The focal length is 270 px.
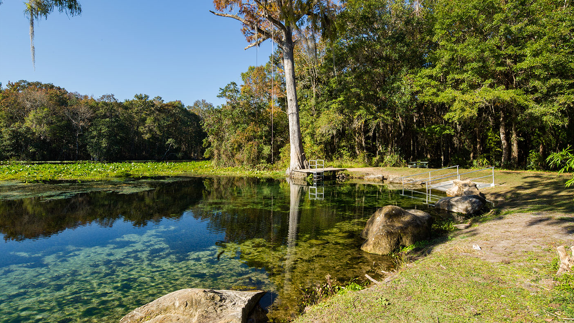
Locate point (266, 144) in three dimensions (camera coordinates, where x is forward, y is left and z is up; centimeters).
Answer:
(2608, 194, 166)

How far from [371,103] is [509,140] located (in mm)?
10131

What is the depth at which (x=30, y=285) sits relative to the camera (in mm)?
4335

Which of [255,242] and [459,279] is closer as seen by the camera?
[459,279]

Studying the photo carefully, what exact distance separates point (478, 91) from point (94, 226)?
19.3 meters

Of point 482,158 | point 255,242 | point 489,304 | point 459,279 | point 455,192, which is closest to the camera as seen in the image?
point 489,304

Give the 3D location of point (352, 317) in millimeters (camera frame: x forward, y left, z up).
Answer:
(2952, -721, -1705)

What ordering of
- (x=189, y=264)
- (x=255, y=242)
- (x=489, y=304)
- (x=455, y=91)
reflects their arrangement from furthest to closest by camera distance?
1. (x=455, y=91)
2. (x=255, y=242)
3. (x=189, y=264)
4. (x=489, y=304)

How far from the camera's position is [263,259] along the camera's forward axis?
5361mm

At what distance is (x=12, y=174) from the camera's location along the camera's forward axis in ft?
59.5

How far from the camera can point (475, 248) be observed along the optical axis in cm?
453

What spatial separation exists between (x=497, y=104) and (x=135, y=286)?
21302 millimetres

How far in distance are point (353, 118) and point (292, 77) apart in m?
6.72

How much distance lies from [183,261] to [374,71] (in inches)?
802

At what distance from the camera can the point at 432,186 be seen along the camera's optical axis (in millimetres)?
12140

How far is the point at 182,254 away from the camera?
5709 mm

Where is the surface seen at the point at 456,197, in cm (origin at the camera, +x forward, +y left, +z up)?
(867, -547, -114)

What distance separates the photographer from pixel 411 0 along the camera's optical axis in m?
20.6

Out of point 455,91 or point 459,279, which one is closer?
point 459,279

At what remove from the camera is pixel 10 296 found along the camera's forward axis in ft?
13.1

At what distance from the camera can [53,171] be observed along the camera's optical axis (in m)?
19.8

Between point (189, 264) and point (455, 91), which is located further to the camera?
point (455, 91)

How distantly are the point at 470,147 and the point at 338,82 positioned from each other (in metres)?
12.4
